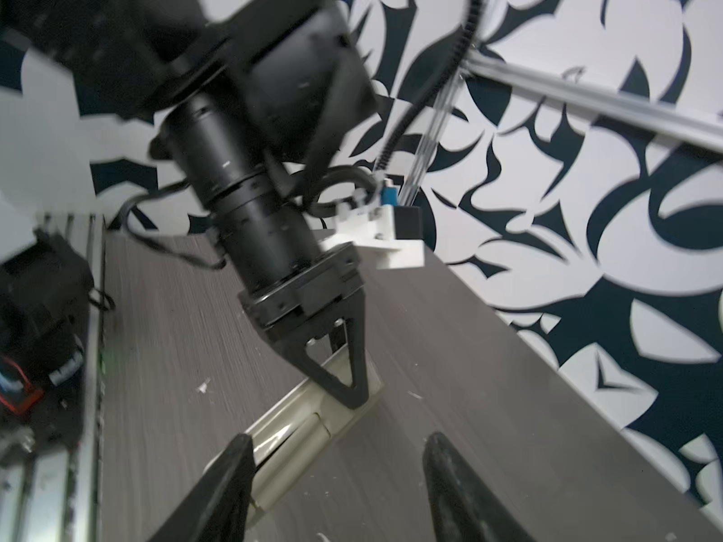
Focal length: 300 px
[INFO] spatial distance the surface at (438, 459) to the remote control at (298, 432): 13.7 centimetres
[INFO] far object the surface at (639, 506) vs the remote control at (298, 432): The surface at (639, 506)
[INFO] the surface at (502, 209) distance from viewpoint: 72.2 centimetres
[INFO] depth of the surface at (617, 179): 55.9 centimetres
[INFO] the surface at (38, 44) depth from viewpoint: 13.4 centimetres
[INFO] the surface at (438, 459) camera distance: 8.2 centimetres
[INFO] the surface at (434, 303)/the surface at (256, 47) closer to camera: The surface at (256, 47)
